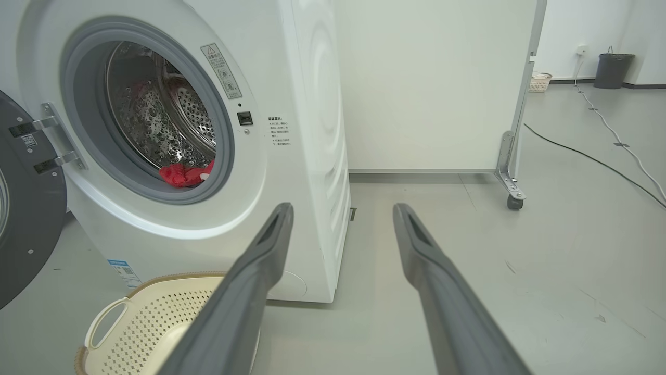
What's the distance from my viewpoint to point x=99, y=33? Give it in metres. 0.369m
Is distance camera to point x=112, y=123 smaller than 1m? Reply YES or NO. YES
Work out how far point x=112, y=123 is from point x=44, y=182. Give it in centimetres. 17.0cm
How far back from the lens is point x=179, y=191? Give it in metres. 0.526m
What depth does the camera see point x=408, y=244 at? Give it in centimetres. 9.2cm
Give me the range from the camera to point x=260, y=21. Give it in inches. 12.7in
